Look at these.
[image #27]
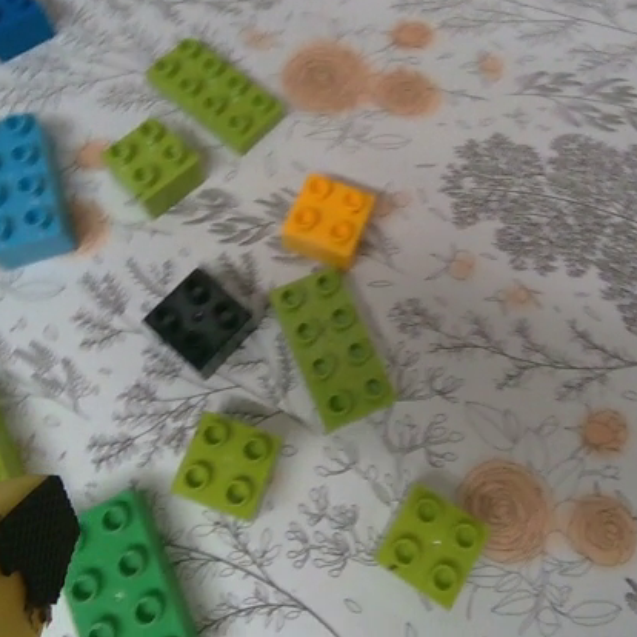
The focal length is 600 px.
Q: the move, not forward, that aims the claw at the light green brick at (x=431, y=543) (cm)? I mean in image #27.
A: Right: 2.5 cm and down: 10.8 cm.
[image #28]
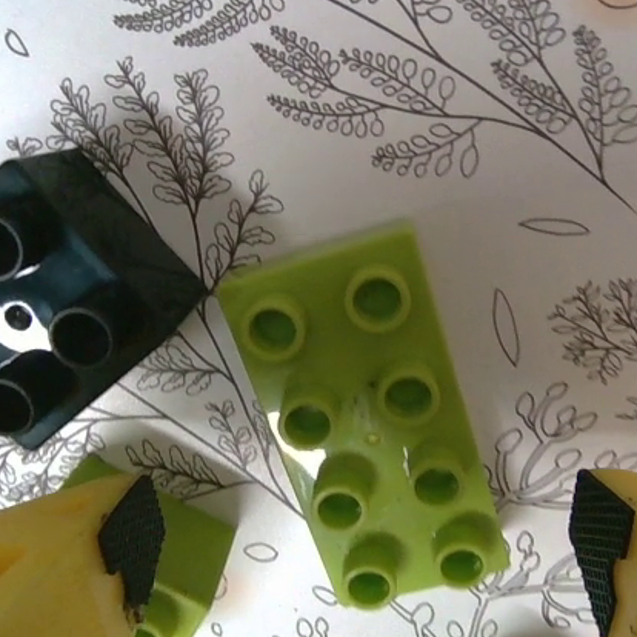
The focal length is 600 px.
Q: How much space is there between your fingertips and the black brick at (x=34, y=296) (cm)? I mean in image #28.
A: About 5.7 cm.
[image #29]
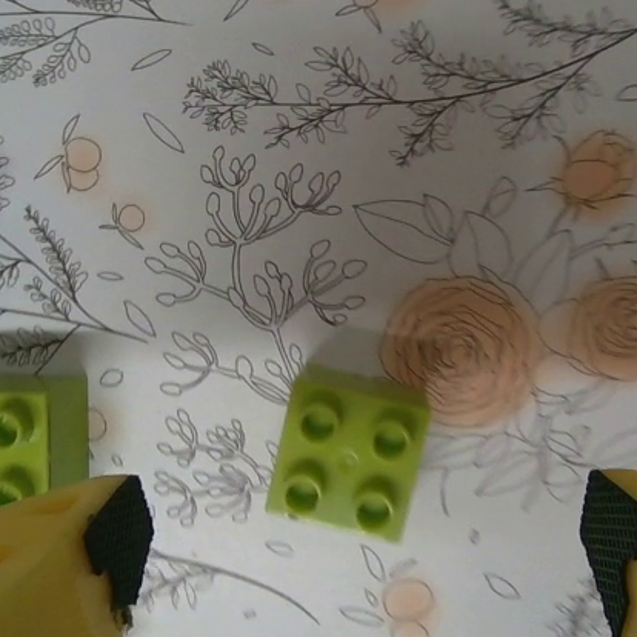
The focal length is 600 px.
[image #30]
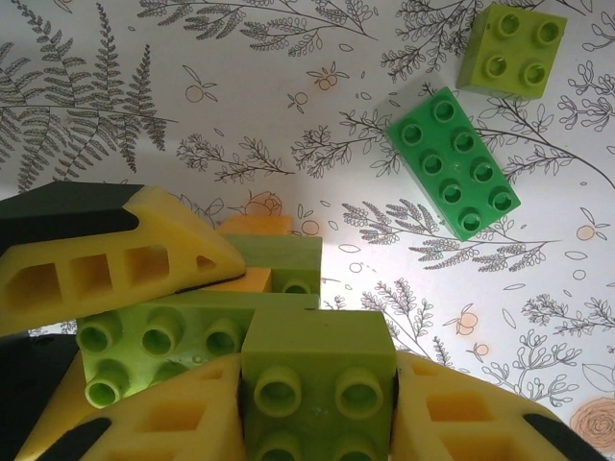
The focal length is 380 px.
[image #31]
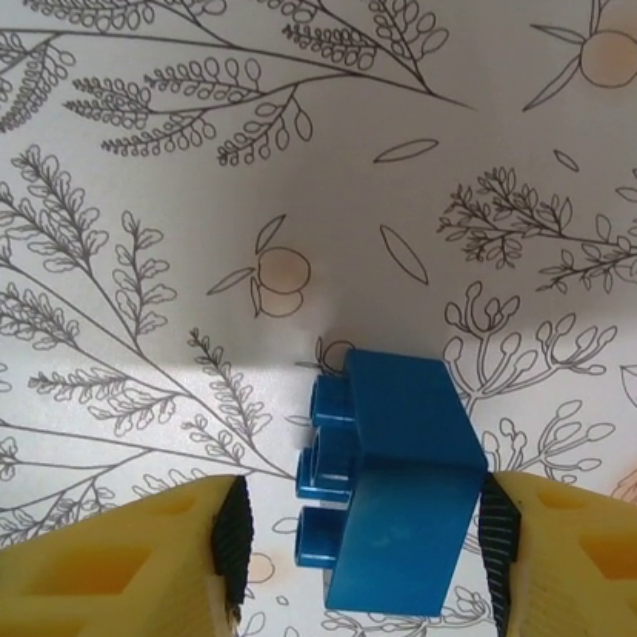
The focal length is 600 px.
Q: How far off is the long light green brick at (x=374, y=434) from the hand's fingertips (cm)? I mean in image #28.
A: About 1.0 cm.
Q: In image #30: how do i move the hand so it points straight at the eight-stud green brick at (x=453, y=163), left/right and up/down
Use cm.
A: Right: 6.3 cm and up: 2.8 cm.
